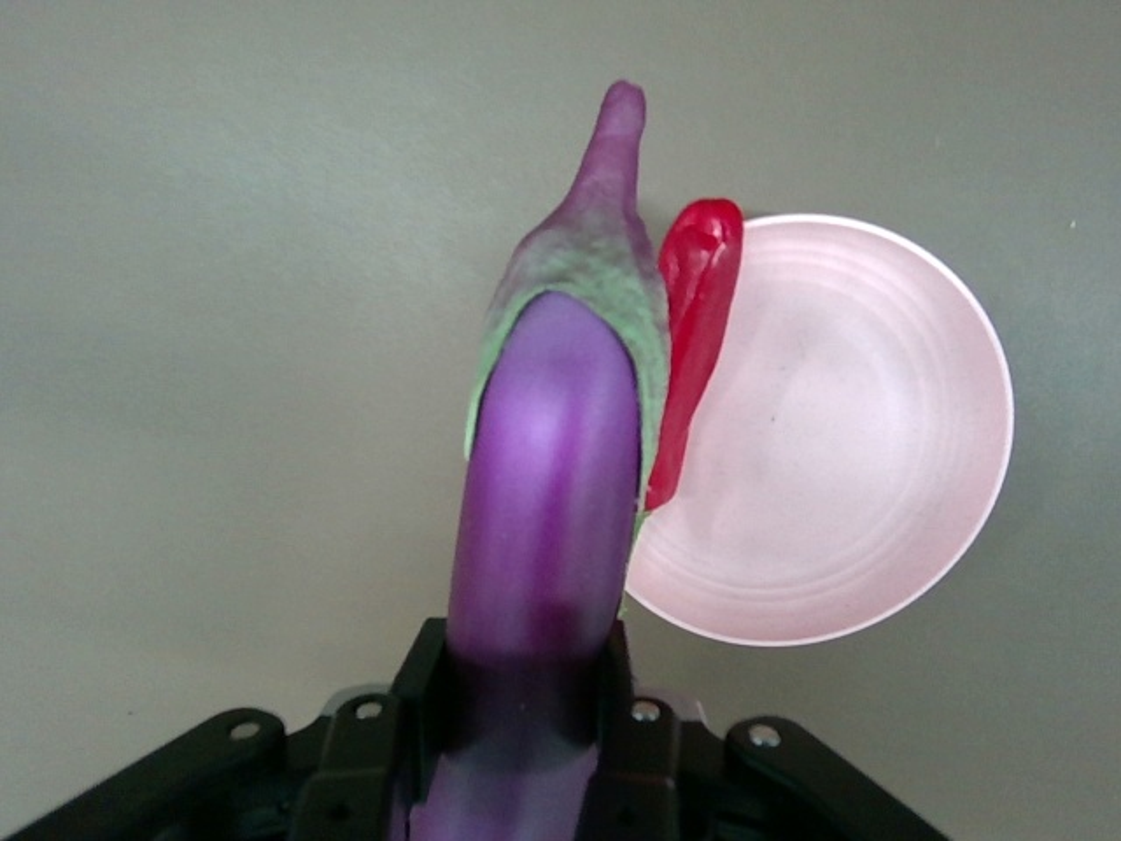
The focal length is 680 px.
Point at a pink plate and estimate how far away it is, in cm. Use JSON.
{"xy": [841, 440], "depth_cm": 31.8}
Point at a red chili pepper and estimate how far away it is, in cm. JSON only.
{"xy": [699, 335], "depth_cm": 26.7}
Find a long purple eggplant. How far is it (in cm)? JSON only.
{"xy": [545, 475], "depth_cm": 11.0}
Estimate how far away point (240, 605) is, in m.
0.353
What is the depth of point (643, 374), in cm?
11.4
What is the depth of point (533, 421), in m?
0.109
